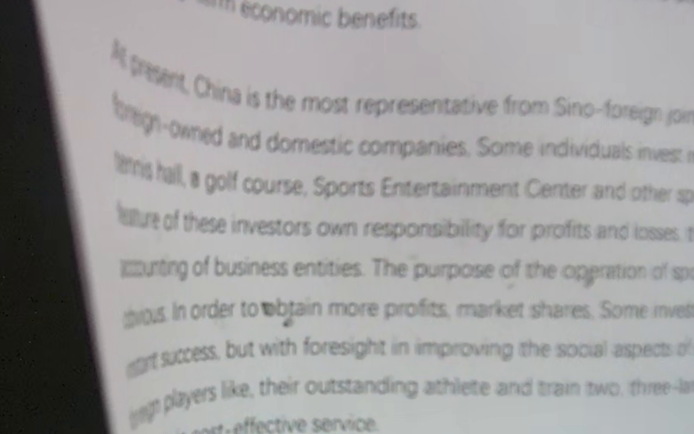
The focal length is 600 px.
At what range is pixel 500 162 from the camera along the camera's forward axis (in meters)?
0.126

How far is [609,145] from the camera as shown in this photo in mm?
135

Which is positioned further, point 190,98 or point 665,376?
point 665,376

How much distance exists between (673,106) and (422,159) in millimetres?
52

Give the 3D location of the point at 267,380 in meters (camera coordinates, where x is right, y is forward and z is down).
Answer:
(-0.014, 0.108, 0.028)

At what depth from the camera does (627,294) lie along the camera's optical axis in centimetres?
13.5

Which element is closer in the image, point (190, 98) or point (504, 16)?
point (190, 98)

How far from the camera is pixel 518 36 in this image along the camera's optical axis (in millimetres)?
130

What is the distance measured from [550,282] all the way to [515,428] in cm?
2.7

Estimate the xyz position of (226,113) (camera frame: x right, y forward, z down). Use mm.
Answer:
(-21, 105, -16)

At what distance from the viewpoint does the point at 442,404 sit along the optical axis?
4.73 inches

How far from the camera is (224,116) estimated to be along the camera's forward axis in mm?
105

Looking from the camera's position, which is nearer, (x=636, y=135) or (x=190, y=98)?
(x=190, y=98)

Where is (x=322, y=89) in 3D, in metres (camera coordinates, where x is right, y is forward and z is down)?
(-0.006, 0.113, -0.020)

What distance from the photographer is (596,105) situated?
0.135 m

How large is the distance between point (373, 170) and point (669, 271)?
6.3cm

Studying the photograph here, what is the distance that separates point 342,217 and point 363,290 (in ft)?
0.042

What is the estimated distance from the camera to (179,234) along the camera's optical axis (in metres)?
0.100

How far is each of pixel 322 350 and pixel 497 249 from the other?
1.45 inches

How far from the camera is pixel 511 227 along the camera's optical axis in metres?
0.126

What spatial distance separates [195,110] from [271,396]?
0.050m
